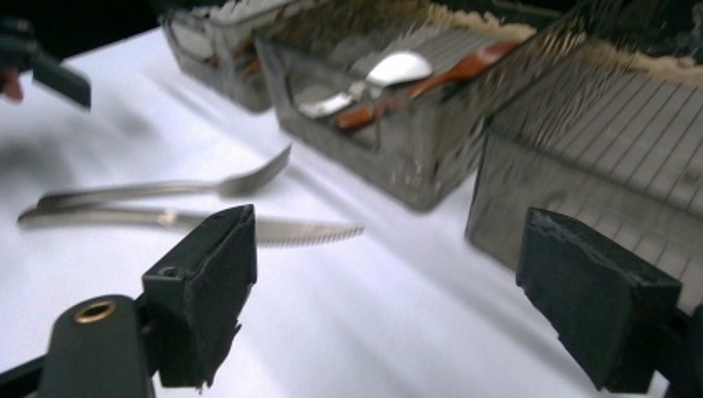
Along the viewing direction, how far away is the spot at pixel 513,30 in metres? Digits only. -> 0.359
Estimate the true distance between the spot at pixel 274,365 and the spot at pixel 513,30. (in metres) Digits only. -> 0.371
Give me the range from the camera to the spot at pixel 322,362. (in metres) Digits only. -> 0.161
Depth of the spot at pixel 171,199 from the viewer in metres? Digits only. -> 0.246
